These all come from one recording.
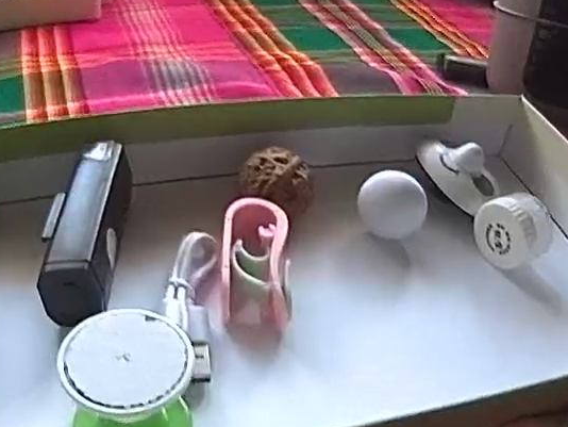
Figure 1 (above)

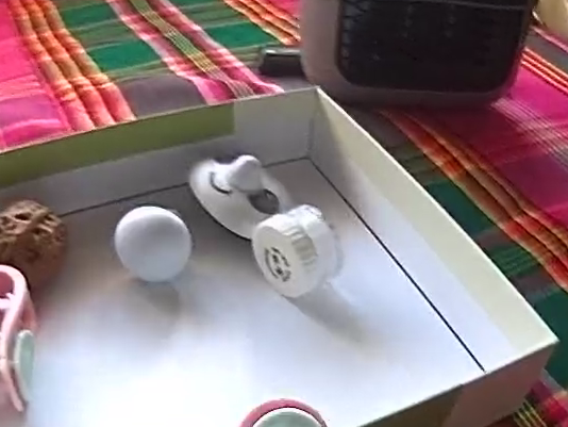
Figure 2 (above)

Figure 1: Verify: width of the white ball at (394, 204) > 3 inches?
no
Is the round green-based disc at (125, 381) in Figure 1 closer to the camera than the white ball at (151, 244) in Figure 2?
yes
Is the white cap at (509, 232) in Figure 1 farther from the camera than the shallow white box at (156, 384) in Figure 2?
yes
